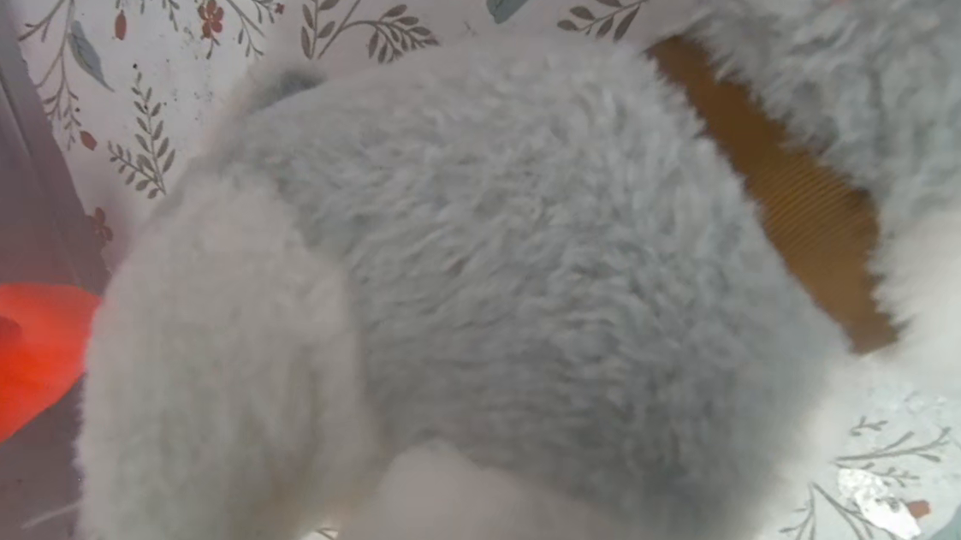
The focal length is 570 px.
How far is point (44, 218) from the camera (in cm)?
28.1
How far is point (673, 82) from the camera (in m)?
0.091
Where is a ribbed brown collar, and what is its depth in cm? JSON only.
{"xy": [772, 180], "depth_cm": 8.6}
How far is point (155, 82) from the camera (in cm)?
24.7
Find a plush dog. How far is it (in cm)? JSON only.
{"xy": [531, 258], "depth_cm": 9.1}
